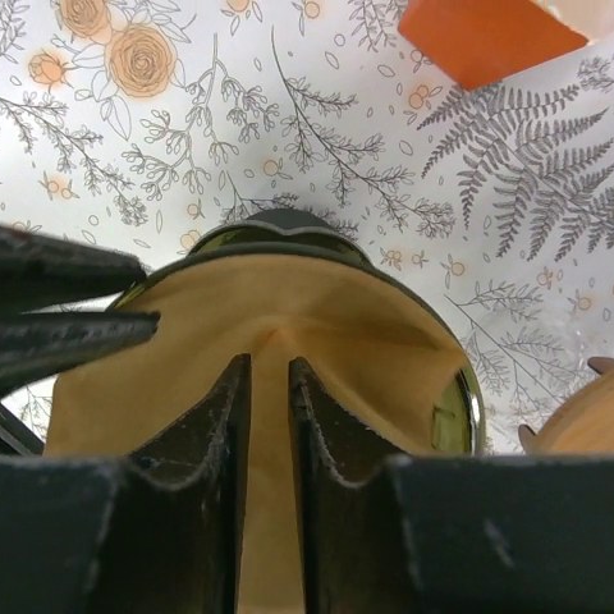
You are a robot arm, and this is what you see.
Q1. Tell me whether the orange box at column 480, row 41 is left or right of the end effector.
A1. right

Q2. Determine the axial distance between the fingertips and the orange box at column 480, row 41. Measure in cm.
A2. roughly 15.3cm

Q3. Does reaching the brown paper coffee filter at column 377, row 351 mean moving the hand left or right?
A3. right

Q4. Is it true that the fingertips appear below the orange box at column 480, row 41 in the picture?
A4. yes

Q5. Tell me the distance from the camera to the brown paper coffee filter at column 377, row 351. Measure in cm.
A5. roughly 12.4cm

